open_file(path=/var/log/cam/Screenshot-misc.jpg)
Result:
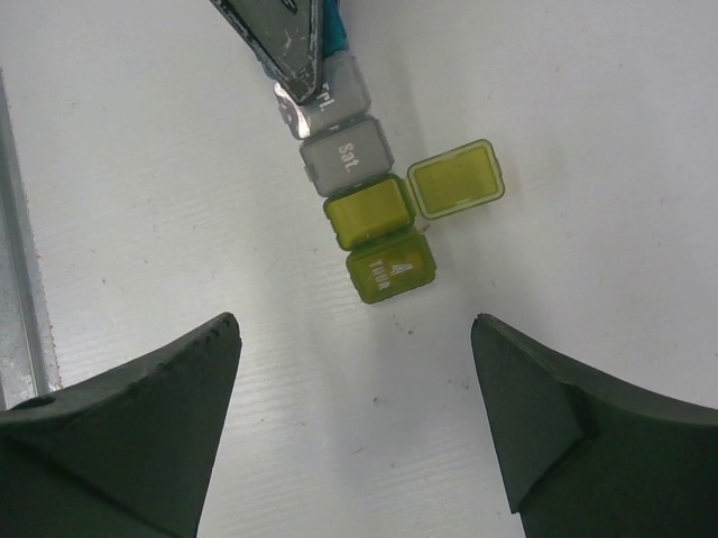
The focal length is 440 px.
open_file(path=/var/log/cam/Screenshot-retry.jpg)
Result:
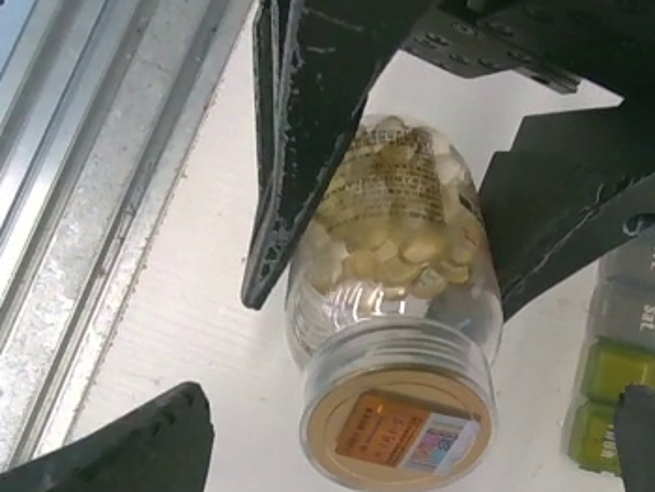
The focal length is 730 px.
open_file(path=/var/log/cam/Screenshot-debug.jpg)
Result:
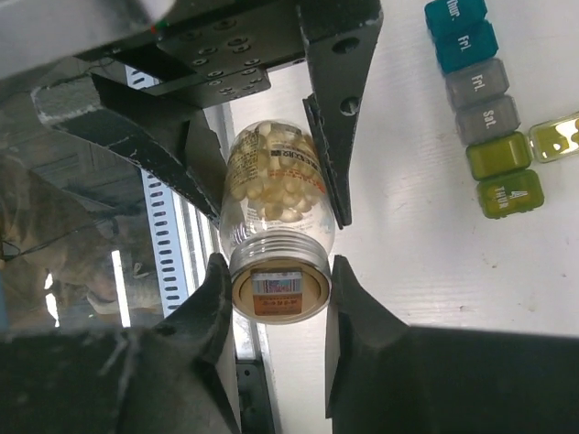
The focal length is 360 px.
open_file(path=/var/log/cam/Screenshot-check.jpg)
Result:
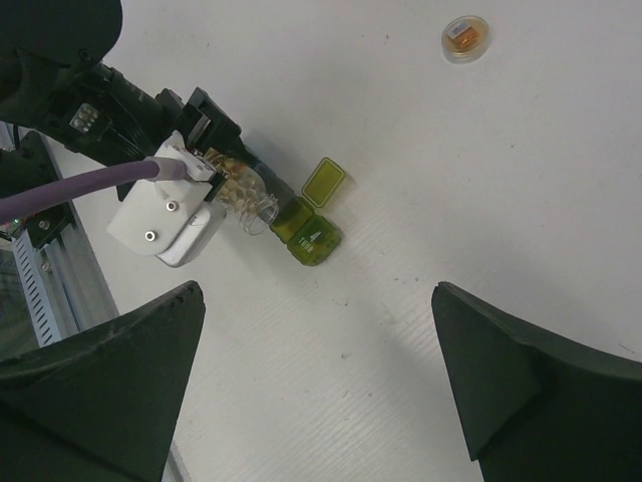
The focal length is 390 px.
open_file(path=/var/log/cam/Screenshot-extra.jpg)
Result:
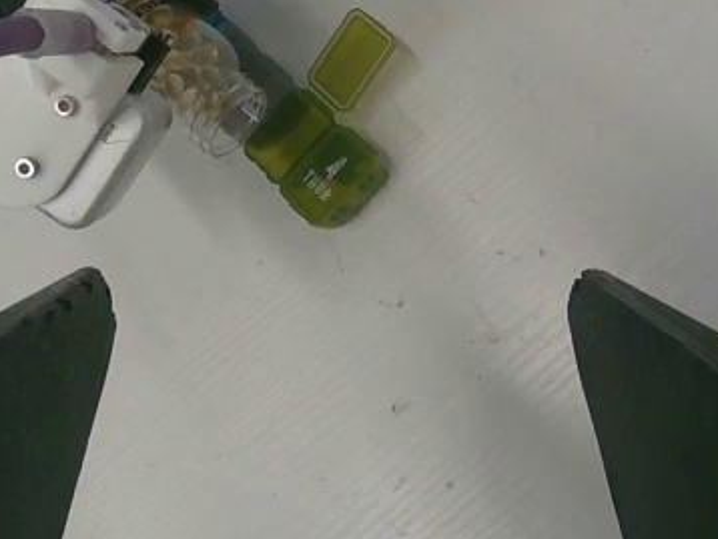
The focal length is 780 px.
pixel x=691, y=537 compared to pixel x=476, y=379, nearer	pixel x=691, y=537
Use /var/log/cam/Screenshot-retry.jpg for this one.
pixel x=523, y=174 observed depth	0.191 meters
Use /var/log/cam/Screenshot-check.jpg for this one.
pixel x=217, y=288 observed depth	0.390 meters
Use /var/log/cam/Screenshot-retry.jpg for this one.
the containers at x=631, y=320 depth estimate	0.316 meters
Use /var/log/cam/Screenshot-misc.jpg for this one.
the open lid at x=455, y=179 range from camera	0.228 meters
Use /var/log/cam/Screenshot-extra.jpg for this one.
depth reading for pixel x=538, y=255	0.316 meters
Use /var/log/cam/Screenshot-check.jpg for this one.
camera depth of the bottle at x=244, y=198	0.322 meters
